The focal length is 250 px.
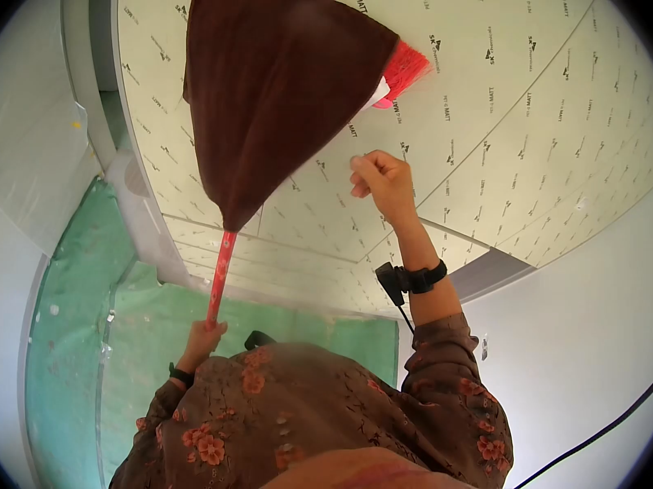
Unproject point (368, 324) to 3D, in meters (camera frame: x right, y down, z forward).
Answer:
(0.276, 0.520, 1.562)

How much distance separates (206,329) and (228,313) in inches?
38.98

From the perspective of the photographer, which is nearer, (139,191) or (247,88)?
(247,88)

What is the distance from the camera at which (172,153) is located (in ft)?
1.647

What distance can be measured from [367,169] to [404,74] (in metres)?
0.153

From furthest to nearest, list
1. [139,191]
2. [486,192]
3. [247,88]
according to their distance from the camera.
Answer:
[139,191] > [486,192] > [247,88]

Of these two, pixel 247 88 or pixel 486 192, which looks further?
pixel 486 192

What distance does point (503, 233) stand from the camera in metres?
0.639

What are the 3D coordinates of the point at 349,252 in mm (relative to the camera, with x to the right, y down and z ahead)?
(77, 27, 844)

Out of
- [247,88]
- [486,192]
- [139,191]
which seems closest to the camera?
[247,88]

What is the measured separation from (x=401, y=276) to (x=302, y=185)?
0.331 m

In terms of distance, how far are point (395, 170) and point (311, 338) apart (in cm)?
131.9

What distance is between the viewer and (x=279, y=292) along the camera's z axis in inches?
51.10

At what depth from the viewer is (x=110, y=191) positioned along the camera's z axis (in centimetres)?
126.9

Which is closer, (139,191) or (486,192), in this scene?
(486,192)

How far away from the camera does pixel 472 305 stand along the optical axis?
41.11 inches

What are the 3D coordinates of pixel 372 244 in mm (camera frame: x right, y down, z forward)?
(147, -1, 796)

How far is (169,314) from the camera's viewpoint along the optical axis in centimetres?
121.9

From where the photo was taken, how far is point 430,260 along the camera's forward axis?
1.125 feet

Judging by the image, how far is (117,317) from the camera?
3.512ft

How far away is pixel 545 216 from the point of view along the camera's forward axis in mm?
530

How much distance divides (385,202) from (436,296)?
16.0 centimetres

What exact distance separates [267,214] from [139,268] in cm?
112.2
